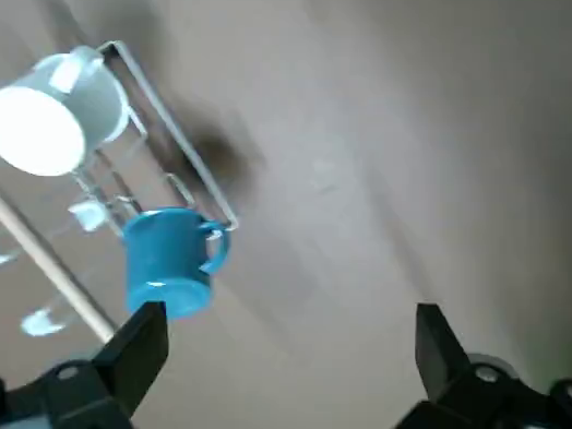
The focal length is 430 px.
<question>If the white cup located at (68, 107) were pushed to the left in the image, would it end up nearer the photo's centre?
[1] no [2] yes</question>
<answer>1</answer>
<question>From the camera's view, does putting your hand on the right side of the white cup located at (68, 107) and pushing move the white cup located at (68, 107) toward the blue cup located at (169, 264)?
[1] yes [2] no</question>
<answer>2</answer>
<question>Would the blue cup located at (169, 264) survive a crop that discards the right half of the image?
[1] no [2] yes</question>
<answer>2</answer>
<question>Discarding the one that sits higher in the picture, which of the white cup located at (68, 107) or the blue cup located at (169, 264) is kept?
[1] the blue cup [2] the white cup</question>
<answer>1</answer>
